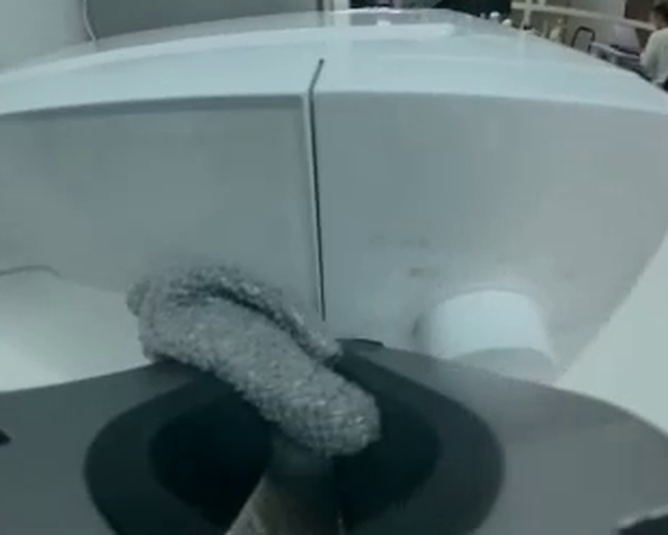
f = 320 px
Operator: What's the depth of point (151, 18) in this frame (centimetres)? Just the number.
Robot: 46.5
Operator: Does point (207, 20) appear closer to the camera than point (529, 7) in this picture?
Robot: yep
Operator: Looking at this photo, what's the depth of point (563, 16) (centimetres)? Just the number.
Robot: 227.3
Operator: How far do you reckon point (563, 16) is from point (95, 3) (centimetres)? Just the number.
Robot: 388.2
